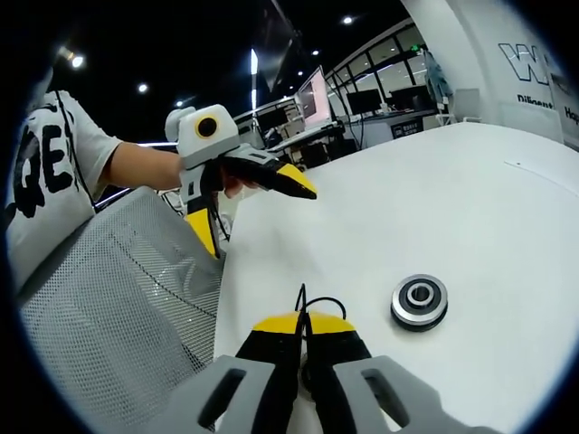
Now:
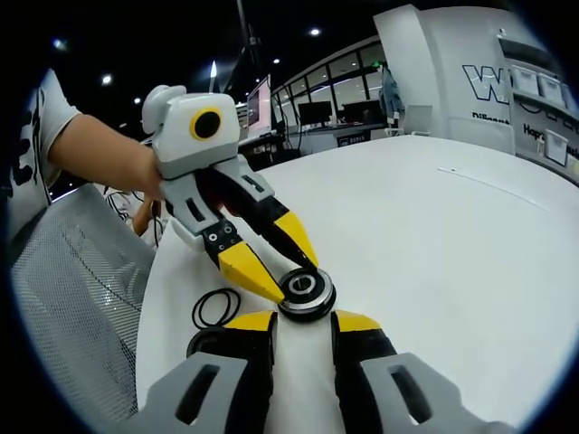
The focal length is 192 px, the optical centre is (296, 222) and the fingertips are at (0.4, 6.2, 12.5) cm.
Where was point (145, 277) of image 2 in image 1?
[202, 271]
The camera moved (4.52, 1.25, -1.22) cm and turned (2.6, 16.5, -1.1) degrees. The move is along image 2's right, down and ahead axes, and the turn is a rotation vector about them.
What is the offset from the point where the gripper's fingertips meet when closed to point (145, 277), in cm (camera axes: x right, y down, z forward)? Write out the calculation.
Same point in image 1: (202, 271)
Lens distortion: too large to triangulate
Depth by eye ≈ 21.5 cm
Right of the camera ≈ -23.1 cm
Down from the camera ≈ 8.4 cm
Offset = (right, down, depth) - fingertips = (-23.1, 8.4, 21.5) - (0.4, 6.2, 12.5) = (-23.5, 2.2, 9.0) cm
If I closed now, would that point be between the fingertips? no
